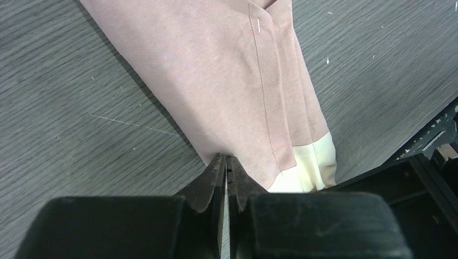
The separation between the fingertips and the pink cloth located at (212, 52) measures 2.6 inches.
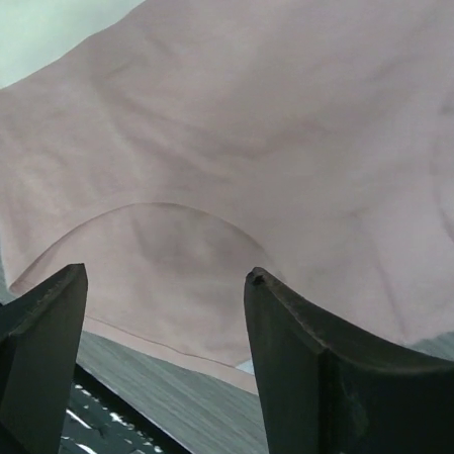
The separation between the fingertips and the pink cloth located at (332, 129) measures 4.7 inches.
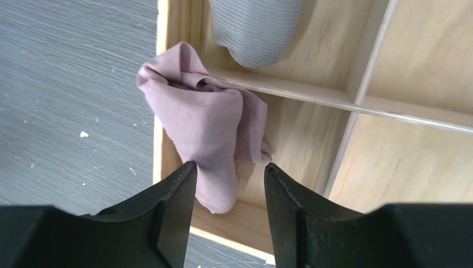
The separation between the fingertips and the wooden tray located at (370, 75) measures 3.5 inches.
